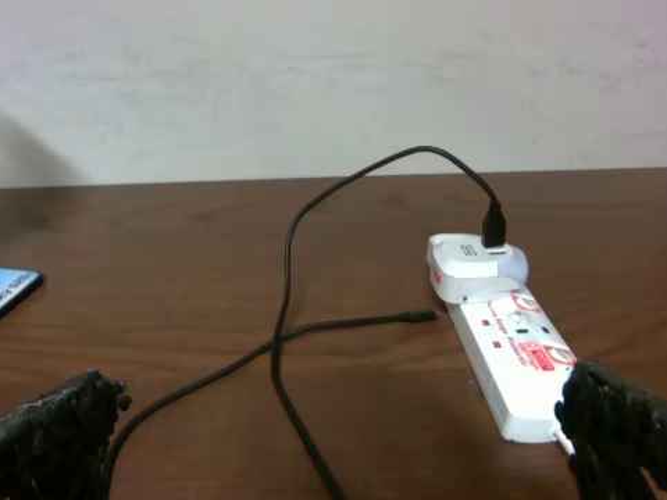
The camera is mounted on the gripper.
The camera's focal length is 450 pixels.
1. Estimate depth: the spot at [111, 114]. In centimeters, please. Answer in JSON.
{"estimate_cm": 55}
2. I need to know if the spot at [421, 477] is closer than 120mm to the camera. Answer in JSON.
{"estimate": false}
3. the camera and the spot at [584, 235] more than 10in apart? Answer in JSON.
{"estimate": true}
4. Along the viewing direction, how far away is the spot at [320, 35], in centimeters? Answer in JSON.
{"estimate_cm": 52}
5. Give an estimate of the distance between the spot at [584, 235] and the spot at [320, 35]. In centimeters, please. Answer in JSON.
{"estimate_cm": 36}
